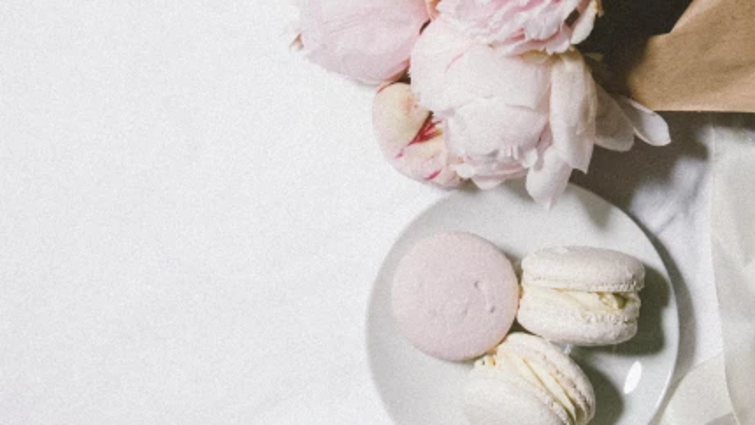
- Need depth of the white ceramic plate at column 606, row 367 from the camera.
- 659 mm
